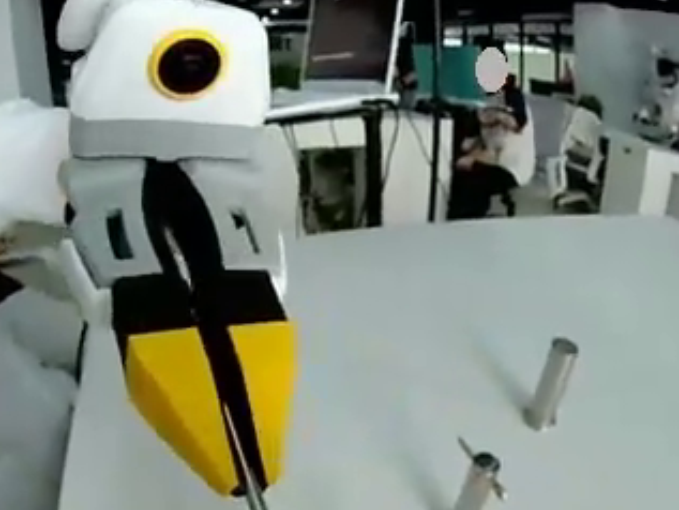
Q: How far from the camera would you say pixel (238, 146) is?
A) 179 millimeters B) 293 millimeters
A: A
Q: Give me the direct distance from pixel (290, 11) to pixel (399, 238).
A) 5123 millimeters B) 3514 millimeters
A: A
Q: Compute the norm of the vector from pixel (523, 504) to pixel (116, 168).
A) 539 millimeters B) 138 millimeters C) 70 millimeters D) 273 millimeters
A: D
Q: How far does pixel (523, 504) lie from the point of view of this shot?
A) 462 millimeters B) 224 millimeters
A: B
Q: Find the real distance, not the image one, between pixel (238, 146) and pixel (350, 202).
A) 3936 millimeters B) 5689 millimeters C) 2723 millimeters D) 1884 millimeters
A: C
